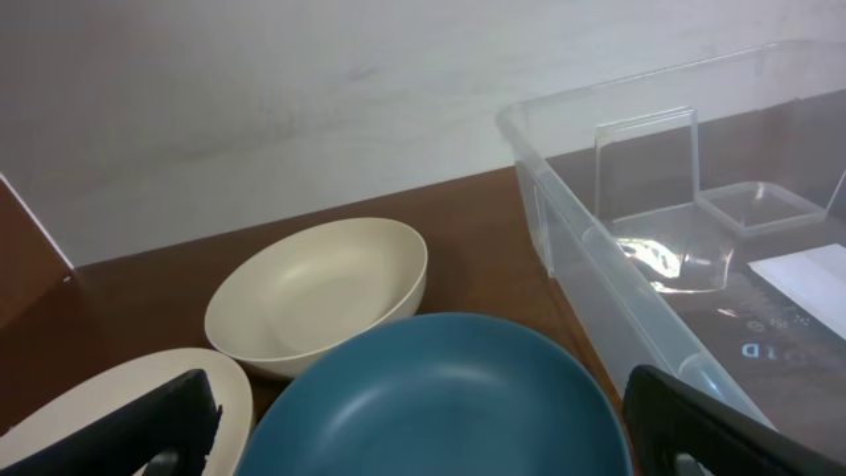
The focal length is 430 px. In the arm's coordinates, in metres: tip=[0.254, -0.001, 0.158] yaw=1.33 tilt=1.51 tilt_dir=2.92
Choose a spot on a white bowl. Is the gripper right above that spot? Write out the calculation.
White bowl: pixel (333, 282)
Where the gripper would land: below the picture
Gap right in the picture: about -0.135 m
Gap up in the picture: about 0.303 m
Picture right, in the arm's axes = (cos(yaw), sin(yaw)) = (cos(1.33), sin(1.33)) = (0.238, 0.971)
Picture up, in the arm's axes = (-sin(yaw), cos(yaw)) = (-0.971, 0.238)
Move = gap right * picture right + gap up * picture up = -0.135 * (0.238, 0.971) + 0.303 * (-0.971, 0.238) = (-0.326, -0.059) m
Goal = tip + move = (0.254, -0.001) + (-0.326, -0.059) = (-0.072, -0.060) m
Distance to move = sqrt((-0.326)^2 + (-0.059)^2) = 0.331 m
Lined up (within 0.02 m)? 0.331 >= 0.02, so no
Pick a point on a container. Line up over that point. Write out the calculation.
Container: pixel (680, 159)
Where the gripper would land: below the picture
Gap right in the picture: about 0.226 m
Gap up in the picture: about 0.333 m
Picture right, in the arm's axes = (cos(yaw), sin(yaw)) = (cos(1.33), sin(1.33)) = (0.238, 0.971)
Picture up, in the arm's axes = (-sin(yaw), cos(yaw)) = (-0.971, 0.238)
Move = gap right * picture right + gap up * picture up = 0.226 * (0.238, 0.971) + 0.333 * (-0.971, 0.238) = (-0.270, 0.299) m
Goal = tip + move = (0.254, -0.001) + (-0.270, 0.299) = (-0.016, 0.298) m
Distance to move = sqrt((-0.270)^2 + 0.299^2) = 0.403 m
Lined up already (within 0.02 m)? 0.403 >= 0.02, so no
